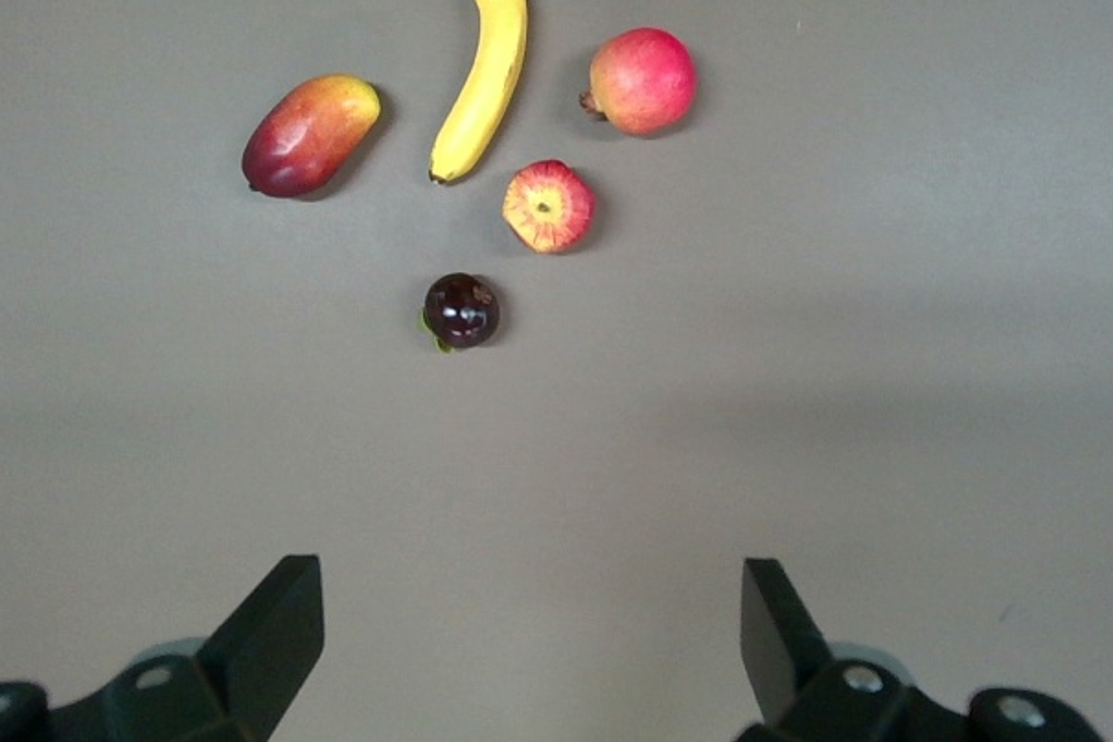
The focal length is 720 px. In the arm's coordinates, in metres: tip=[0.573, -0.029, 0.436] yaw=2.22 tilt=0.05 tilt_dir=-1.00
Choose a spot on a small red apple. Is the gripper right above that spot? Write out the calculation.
Small red apple: pixel (549, 207)
Where the gripper would land: (590, 354)
Gap right in the picture ≈ -0.026 m
Gap up in the picture ≈ 0.119 m
Picture right, in the arm's axes = (cos(yaw), sin(yaw)) = (cos(2.22), sin(2.22)) = (-0.605, 0.797)
Picture up, in the arm's axes = (-sin(yaw), cos(yaw)) = (-0.797, -0.605)
Move = gap right · picture right + gap up · picture up = -0.026 · (-0.605, 0.797) + 0.119 · (-0.797, -0.605) = (-0.079, -0.093) m
Goal = tip + move = (0.573, -0.029) + (-0.079, -0.093) = (0.494, -0.122) m
Length of the move = √((-0.079)² + (-0.093)²) = 0.122 m
Lined up (within 0.02 m)? 0.122 ≥ 0.02, so no
